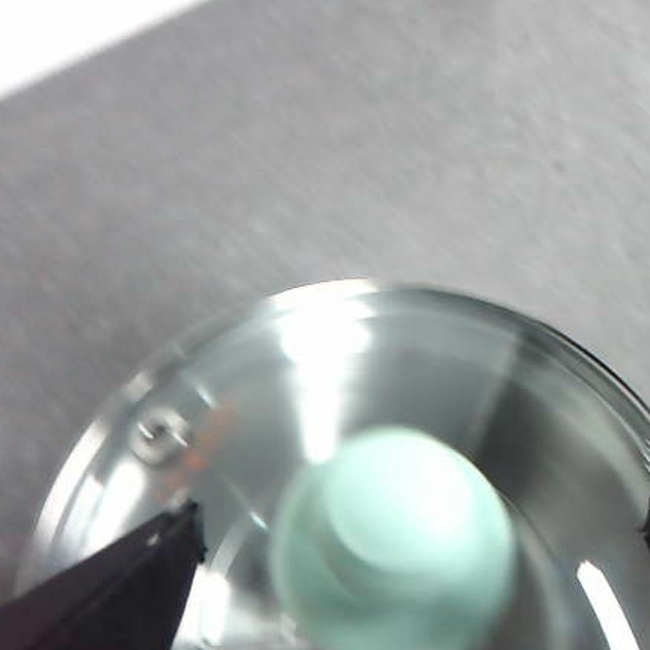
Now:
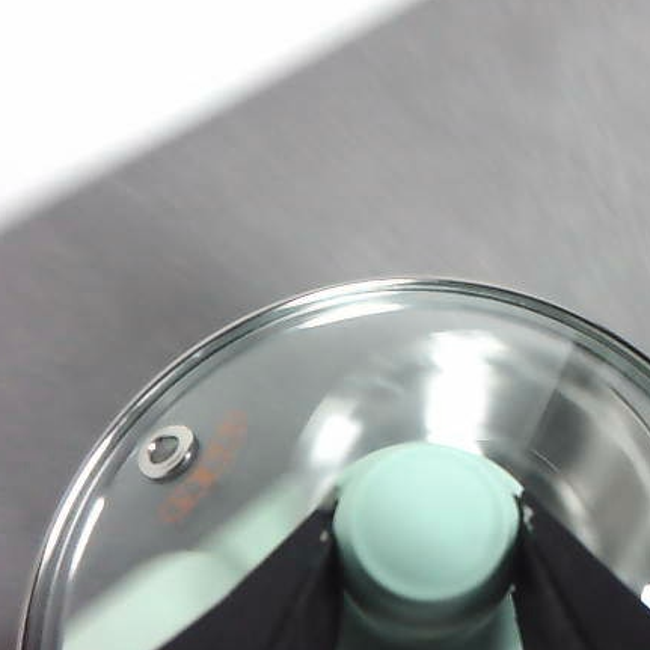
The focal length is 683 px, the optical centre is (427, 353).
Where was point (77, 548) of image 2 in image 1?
moved
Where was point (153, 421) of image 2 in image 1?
moved
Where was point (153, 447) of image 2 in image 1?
moved
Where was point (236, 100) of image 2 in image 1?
[99, 55]
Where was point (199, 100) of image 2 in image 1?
[53, 56]
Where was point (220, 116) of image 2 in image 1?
[78, 74]
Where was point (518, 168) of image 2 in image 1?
[448, 127]
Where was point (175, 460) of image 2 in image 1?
moved
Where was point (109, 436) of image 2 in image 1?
moved
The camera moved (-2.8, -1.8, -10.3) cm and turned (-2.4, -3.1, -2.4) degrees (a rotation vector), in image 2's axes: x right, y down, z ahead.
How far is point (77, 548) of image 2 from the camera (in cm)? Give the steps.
Same point in image 1: it moved, so can't triangulate
Depth by eye ~ 14.6 cm
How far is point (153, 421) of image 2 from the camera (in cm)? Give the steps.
Same point in image 1: it moved, so can't triangulate
Depth by eye ~ 16.0 cm
